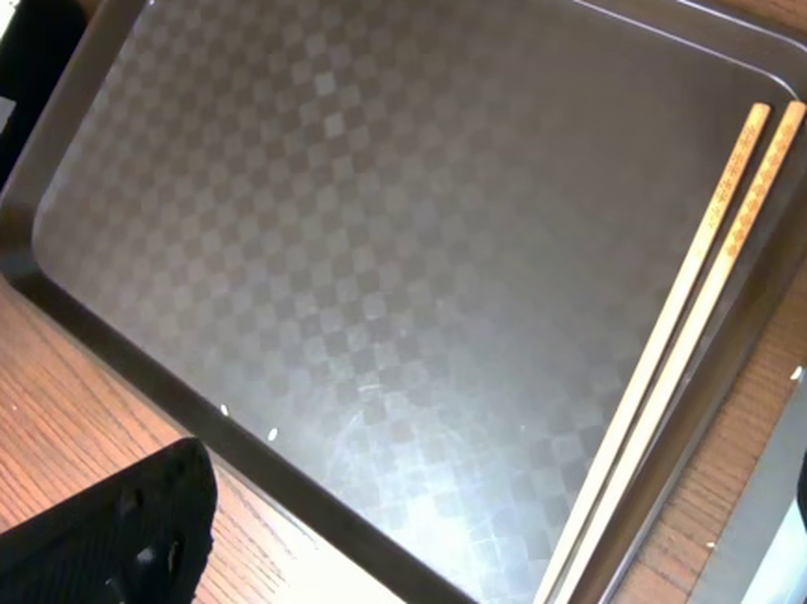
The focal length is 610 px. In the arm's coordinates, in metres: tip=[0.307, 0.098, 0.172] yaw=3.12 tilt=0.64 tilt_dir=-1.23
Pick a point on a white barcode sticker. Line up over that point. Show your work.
White barcode sticker: at (4, 105)
Where the gripper would land: (598, 410)
Offset right in the picture ≈ -0.347 m
Offset up in the picture ≈ 0.173 m
Picture right, in the arm's axes = (cos(yaw), sin(yaw)) = (cos(3.12), sin(3.12)) = (-1.000, 0.022)
Picture up, in the arm's axes = (-sin(yaw), cos(yaw)) = (-0.022, -1.000)
Move = offset right * picture right + offset up * picture up = -0.347 * (-1.000, 0.022) + 0.173 * (-0.022, -1.000) = (0.343, -0.181) m
Target = tip + move = (0.307, 0.098) + (0.343, -0.181) = (0.650, -0.083) m
Length of the move = sqrt(0.343^2 + (-0.181)^2) = 0.388 m
Already lined up (within 0.02 m)? 0.388 >= 0.02, so no
